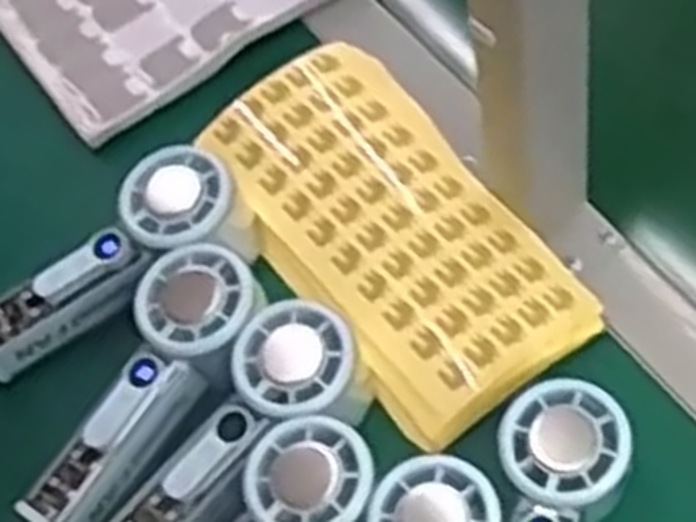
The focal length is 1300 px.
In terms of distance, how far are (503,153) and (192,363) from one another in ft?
0.600

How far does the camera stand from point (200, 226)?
2.152 feet

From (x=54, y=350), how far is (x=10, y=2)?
0.809 feet

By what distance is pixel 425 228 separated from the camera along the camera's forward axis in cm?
67.2

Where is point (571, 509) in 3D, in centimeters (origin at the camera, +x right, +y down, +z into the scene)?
(9.9, 11.0, 56.5)

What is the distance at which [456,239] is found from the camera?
666 millimetres

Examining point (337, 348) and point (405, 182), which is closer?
point (337, 348)

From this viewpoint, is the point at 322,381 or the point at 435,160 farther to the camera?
the point at 435,160

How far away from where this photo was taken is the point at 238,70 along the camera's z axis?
77.5 centimetres

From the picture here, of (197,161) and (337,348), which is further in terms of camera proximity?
(197,161)

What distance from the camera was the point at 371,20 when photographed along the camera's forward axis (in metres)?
0.784

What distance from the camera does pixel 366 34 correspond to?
78.5 centimetres

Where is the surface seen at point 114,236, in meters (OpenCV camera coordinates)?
(-0.116, -0.012, 0.672)

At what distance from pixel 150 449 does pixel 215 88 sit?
23.2 centimetres

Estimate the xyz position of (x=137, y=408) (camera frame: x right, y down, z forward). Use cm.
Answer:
(-9.9, 7.1, 63.2)

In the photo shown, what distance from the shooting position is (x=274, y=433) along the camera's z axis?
0.593m

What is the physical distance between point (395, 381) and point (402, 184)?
0.111m

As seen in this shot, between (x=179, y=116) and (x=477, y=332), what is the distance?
23.6 cm

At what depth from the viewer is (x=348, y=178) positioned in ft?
2.273

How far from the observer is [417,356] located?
0.639 m

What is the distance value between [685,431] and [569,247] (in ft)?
0.402
